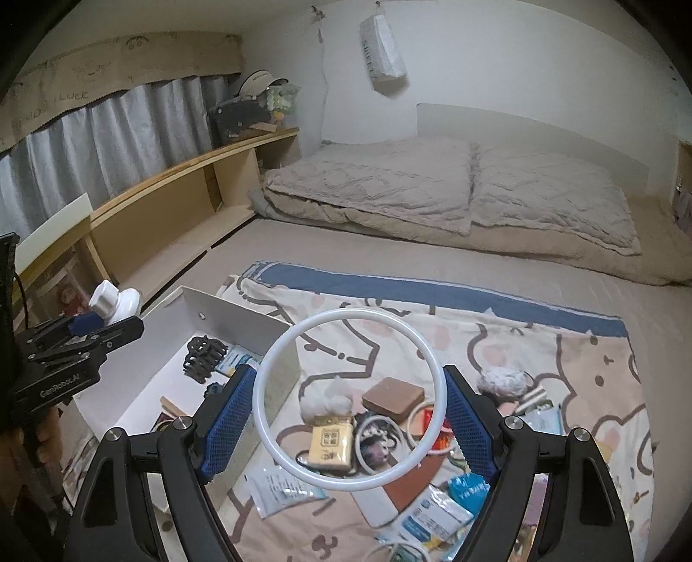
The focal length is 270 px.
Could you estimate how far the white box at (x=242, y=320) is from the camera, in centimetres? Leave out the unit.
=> 40.4
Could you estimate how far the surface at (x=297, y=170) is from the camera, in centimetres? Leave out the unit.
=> 84.0
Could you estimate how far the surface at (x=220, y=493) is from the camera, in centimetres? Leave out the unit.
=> 23.8
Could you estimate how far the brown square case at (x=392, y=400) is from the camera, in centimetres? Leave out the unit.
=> 34.4
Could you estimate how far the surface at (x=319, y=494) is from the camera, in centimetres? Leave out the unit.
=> 25.8
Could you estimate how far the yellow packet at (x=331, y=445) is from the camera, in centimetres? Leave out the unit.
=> 28.8
